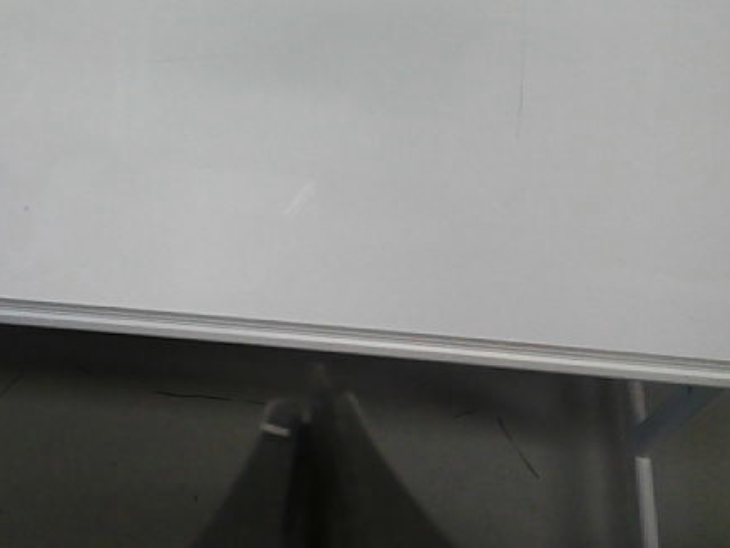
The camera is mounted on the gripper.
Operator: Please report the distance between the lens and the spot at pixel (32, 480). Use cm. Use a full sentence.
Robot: In camera coordinates, the spot at pixel (32, 480) has a depth of 112.5 centimeters.
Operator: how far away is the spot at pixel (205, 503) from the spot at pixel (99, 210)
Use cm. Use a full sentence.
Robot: The Euclidean distance from the spot at pixel (99, 210) to the spot at pixel (205, 503) measures 75.5 centimeters.
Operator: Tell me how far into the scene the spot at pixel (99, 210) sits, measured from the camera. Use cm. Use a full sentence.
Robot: Along the camera's viewing axis, the spot at pixel (99, 210) is 44.8 centimeters out.
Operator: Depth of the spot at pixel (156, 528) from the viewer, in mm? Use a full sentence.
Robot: The spot at pixel (156, 528) is at a depth of 1099 millimeters.
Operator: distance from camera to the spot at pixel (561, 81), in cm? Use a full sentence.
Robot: The distance from the camera to the spot at pixel (561, 81) is 40.0 centimeters.
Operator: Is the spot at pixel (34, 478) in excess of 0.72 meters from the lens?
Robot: yes
